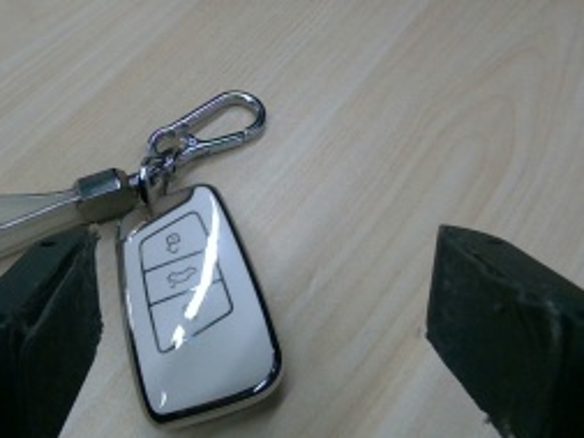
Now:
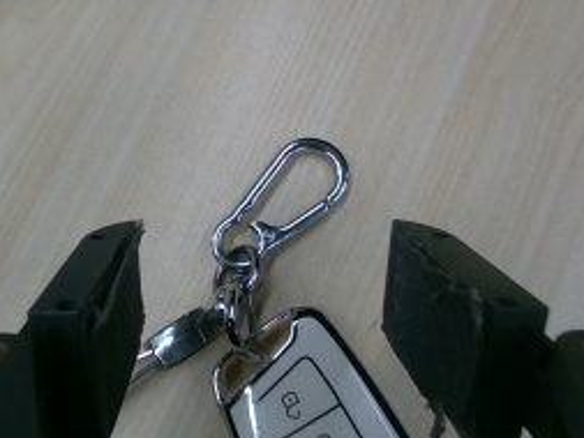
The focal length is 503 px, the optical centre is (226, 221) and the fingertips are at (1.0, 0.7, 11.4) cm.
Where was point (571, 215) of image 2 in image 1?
[424, 179]
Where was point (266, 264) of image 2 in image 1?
[184, 161]
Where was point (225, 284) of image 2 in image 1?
[149, 165]
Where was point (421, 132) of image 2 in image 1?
[327, 107]
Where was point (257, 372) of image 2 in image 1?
[154, 217]
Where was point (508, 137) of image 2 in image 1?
[389, 122]
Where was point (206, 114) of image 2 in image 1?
[173, 68]
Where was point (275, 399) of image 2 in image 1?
[161, 237]
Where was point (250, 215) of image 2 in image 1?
[183, 130]
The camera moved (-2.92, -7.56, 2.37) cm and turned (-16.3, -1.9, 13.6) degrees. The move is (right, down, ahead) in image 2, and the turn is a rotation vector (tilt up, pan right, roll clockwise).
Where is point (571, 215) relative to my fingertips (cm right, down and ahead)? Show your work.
In image 1: (424, 179)
Lens distortion: small
With the camera's turn undone = (424, 179) rotated by (16.3, 1.9, -13.6) degrees = (426, -27)
Shift in y = -27 - 215 = -242 px
Pixels from centre = -27 - 221 = -248 px
Depth = (focal length * move down - pixels from centre * move ahead) / shift = (503 * (-7.56) - (-248) * 2.37) / (-242) = (-3802.68 - (-587.76)) / (-242) = -3214.92 / (-242) = 13.3 cm
Right of the camera = (x - centre x) * depth / focal length = (571 - 226) * 13.3 / 503 = 9.1 cm
Down from the camera = (y - centre y) * depth / focal length = (215 - 221) * 13.3 / 503 = -0.2 cm
Offset = (right, down, depth) - fingertips = (9.1, -0.2, 13.3) - (1.0, 0.7, 11.4) = (8.1, -0.9, 1.9) cm
Between the fingers? no
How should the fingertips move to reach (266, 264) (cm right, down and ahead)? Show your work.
In image 1: (184, 161)
Lens distortion: small
With the camera's turn undone = (184, 161) rotated by (16.3, 1.9, -13.6) degrees = (166, 19)
Shift in y = 19 - 264 = -245 px
Pixels from centre = 19 - 221 = -202 px
Depth = (focal length * move down - pixels from centre * move ahead) / shift = (503 * (-7.56) - (-202) * 2.37) / (-245) = (-3802.68 - (-478.74)) / (-245) = -3323.94 / (-245) = 13.6 cm
Right of the camera = (x - centre x) * depth / focal length = (266 - 226) * 13.6 / 503 = 1.1 cm
Down from the camera = (y - centre y) * depth / focal length = (264 - 221) * 13.6 / 503 = 1.2 cm
Offset = (right, down, depth) - fingertips = (1.1, 1.2, 13.6) - (1.0, 0.7, 11.4) = (0.1, 0.5, 2.2) cm
Between the fingers? no
